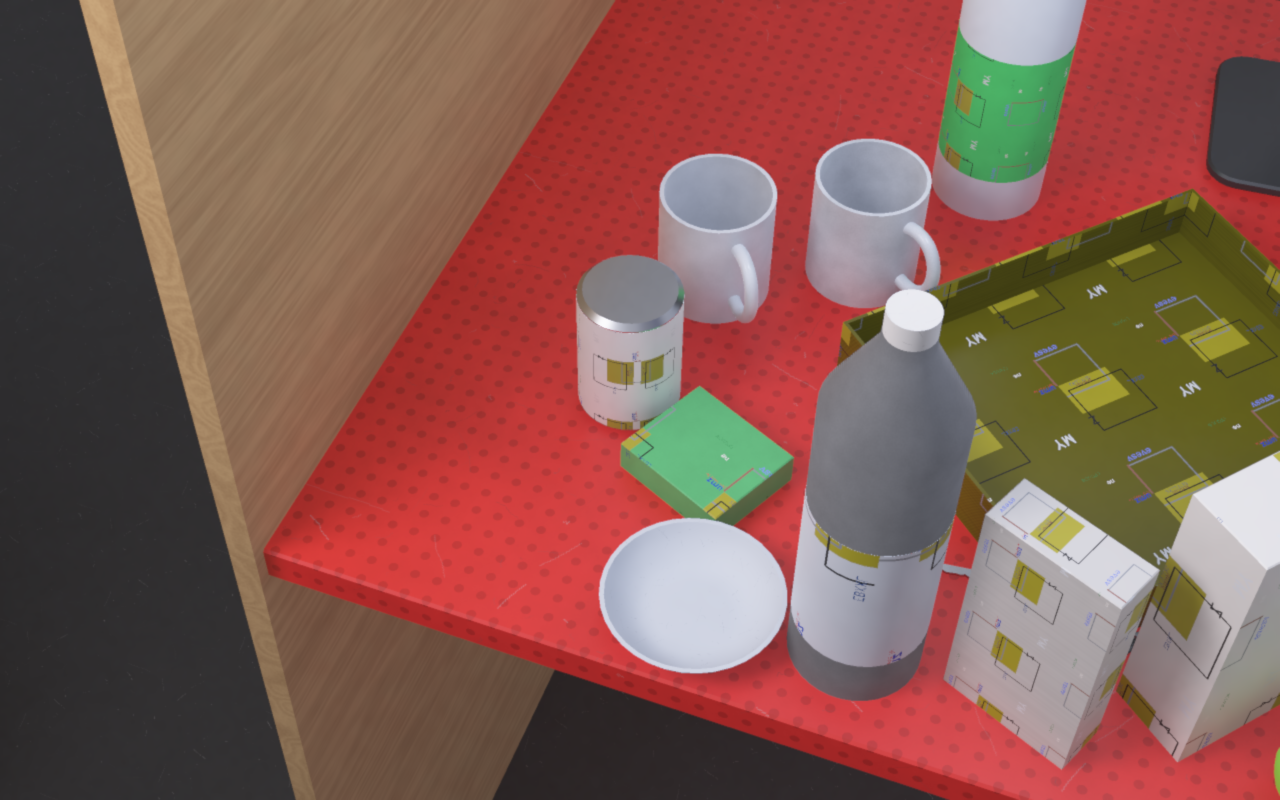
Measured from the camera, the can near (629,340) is 1.2 metres away.
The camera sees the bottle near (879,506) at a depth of 1.0 metres.
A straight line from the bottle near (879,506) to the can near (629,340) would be 0.3 metres long.
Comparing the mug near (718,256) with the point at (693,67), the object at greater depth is the point at (693,67).
